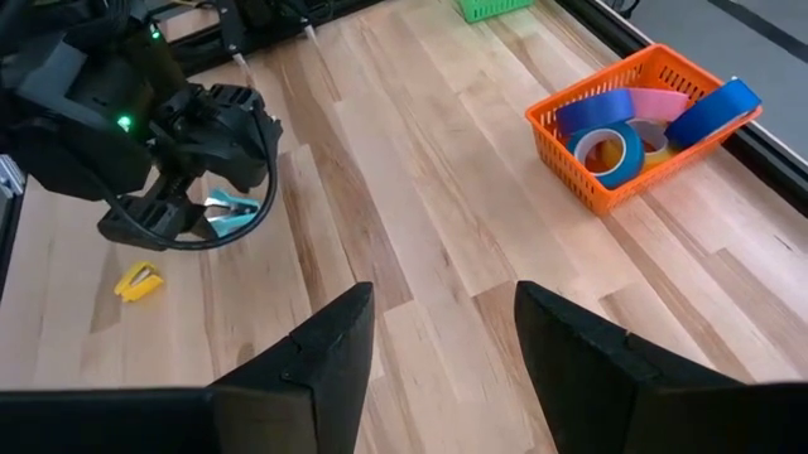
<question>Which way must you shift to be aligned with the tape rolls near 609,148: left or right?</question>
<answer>Right, no doubt.</answer>
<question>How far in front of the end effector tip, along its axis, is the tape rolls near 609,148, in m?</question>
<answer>Approx. 0.255m.</answer>
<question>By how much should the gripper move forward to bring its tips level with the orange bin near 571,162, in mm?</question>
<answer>238mm forward.</answer>
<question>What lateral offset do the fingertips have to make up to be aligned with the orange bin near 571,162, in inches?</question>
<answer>Roughly 4.7in to the right.</answer>
